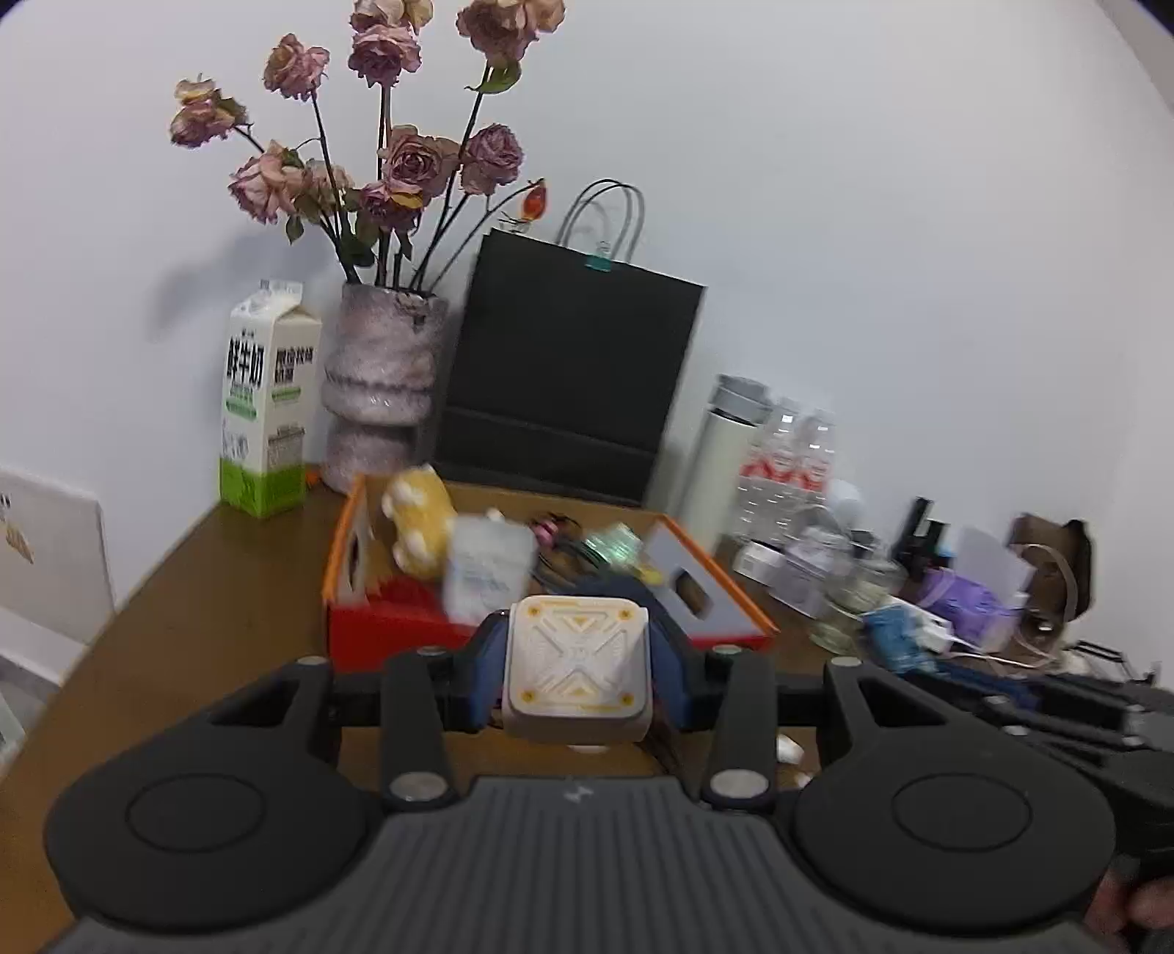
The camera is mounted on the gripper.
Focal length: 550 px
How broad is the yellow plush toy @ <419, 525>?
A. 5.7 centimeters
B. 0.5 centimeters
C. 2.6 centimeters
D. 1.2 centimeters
A.
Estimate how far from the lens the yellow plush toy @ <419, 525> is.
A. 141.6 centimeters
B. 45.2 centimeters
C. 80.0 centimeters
B.
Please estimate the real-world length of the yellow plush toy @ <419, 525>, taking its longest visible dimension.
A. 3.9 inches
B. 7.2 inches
A.
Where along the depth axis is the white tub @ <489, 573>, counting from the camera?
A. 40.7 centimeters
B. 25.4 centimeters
A.
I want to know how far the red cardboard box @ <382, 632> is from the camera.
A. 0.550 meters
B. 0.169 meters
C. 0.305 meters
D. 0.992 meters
C.
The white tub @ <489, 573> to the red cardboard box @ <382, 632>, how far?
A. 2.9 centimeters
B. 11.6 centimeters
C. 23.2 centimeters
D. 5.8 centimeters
B.
